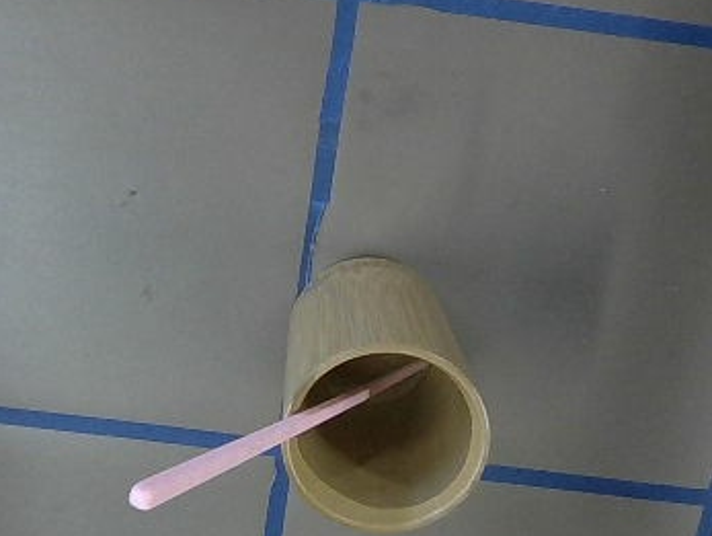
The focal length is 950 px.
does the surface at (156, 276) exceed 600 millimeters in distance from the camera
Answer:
No.
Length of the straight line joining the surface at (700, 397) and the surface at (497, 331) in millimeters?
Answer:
116 millimeters.
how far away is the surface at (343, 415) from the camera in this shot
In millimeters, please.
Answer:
465 millimeters.
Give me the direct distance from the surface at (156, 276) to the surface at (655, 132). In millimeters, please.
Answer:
259 millimeters.
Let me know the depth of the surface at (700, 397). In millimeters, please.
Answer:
513 millimeters.
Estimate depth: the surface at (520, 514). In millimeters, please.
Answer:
529 millimeters.
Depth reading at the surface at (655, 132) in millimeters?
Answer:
475 millimeters.
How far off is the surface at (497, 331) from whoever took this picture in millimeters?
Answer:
500 millimeters.
